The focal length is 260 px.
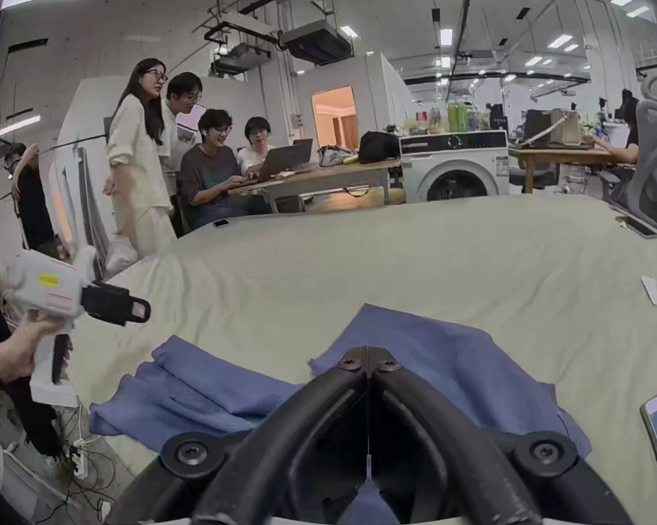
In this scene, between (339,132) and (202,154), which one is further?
(339,132)

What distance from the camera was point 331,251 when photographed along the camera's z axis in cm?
70.8

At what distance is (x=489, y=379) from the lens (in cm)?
23.3

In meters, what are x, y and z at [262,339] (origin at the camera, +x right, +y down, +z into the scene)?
(-0.114, 0.130, 0.418)

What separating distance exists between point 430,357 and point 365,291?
8.24 inches

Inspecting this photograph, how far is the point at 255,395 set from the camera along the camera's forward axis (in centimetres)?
30.7

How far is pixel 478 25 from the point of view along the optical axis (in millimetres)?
4336

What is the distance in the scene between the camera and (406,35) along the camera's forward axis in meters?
5.24

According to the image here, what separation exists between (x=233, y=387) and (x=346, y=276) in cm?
32.6

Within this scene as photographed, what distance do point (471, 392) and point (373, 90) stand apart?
647.5cm

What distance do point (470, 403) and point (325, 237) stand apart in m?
0.67

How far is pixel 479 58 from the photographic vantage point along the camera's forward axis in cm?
506.8

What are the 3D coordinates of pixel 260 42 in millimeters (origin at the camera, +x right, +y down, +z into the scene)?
(-1800, -4965, 4325)

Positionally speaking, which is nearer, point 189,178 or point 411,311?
point 411,311

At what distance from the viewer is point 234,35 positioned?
376.2 centimetres

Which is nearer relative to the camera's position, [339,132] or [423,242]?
[423,242]

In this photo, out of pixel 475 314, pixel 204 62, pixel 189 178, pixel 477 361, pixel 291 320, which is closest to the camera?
pixel 477 361

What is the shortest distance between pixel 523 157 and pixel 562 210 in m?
0.55

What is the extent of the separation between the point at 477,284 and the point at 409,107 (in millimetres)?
8048

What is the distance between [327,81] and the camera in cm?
527.9

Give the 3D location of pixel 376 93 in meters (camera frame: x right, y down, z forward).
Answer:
(1.038, -4.004, 5.081)

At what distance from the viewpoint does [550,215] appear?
0.59m

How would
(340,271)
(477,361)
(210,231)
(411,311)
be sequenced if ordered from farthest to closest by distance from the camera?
(210,231)
(340,271)
(411,311)
(477,361)
